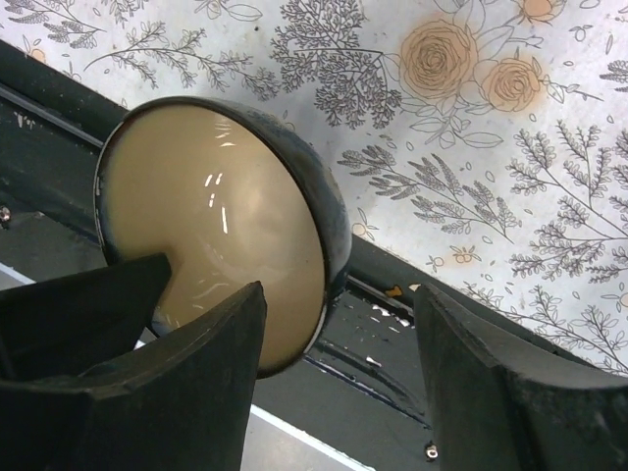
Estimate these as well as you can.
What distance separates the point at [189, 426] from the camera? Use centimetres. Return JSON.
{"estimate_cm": 7.8}

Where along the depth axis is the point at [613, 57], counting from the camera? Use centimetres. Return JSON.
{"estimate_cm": 19.9}

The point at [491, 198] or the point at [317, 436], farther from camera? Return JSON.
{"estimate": "point at [317, 436]"}

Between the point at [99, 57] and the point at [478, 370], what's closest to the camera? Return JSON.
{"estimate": "point at [478, 370]"}

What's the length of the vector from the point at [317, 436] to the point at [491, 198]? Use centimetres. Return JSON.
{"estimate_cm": 20.9}

